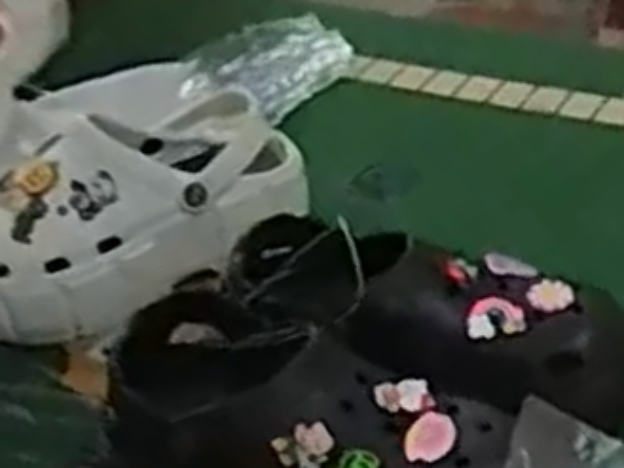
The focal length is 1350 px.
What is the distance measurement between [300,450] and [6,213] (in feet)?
0.96

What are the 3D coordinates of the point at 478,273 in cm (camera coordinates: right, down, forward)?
(9.0, 2.1, 71.9)

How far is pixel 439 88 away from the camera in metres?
1.06

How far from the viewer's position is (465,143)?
39.16 inches

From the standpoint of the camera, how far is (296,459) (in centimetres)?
62.9

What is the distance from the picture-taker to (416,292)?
705 millimetres

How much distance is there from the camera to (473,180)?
990 mm

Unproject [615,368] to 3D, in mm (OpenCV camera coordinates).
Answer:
(152, 68, 667)

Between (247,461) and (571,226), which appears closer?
(247,461)

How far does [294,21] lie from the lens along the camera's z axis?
3.706 ft

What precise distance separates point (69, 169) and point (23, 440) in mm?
167

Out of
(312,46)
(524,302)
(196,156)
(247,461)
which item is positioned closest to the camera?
(247,461)

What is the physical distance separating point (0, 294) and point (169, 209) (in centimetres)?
11.2

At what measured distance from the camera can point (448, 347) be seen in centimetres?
67.8

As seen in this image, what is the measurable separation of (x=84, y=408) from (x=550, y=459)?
28.2 centimetres

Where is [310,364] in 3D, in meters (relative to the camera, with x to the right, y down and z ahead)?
(-0.001, 0.063, 0.651)

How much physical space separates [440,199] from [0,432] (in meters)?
0.37

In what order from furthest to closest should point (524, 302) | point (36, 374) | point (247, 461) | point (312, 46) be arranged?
1. point (312, 46)
2. point (36, 374)
3. point (524, 302)
4. point (247, 461)

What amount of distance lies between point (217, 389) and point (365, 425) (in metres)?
0.07

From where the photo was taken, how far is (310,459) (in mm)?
630

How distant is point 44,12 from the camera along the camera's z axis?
1.19m

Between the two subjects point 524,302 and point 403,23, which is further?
point 403,23

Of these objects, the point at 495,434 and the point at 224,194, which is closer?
the point at 495,434
